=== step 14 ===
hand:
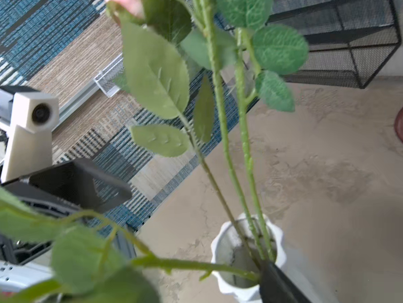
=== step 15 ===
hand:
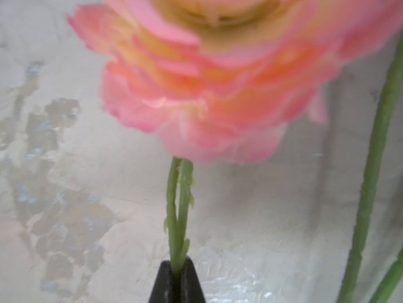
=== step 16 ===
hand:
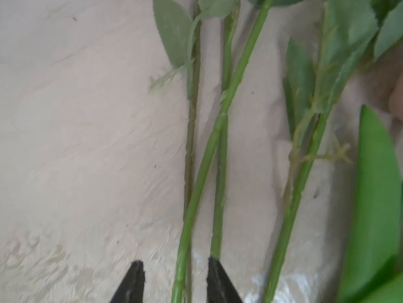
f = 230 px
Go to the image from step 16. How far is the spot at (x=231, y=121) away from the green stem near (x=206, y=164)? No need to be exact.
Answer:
3 centimetres
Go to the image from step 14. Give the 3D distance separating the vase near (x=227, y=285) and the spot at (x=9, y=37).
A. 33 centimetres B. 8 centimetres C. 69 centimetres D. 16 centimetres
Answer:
C
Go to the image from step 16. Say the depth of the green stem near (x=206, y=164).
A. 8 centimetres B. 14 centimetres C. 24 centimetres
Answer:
B
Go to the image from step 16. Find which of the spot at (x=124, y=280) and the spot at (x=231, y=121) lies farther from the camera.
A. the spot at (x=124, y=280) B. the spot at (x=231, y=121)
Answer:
B
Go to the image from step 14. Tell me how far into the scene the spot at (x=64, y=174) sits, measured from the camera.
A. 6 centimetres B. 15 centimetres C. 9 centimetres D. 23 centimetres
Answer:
D
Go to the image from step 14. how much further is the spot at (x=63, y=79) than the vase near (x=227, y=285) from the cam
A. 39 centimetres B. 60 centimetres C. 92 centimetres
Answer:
A
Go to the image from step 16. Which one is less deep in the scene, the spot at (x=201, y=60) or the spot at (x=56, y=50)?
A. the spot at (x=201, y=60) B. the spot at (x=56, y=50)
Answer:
A
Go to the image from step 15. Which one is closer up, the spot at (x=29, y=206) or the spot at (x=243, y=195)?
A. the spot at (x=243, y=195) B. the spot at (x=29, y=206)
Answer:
A
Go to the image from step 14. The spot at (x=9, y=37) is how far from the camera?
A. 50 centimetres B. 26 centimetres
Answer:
A
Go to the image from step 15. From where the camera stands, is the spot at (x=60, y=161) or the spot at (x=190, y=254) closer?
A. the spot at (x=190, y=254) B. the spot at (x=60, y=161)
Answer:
A
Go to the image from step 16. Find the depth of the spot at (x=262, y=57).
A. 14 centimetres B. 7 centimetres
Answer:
A
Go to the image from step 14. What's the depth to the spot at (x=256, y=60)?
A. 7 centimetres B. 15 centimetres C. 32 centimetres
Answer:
B
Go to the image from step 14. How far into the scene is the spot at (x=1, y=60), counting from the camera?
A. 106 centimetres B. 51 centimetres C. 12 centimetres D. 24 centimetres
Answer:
B
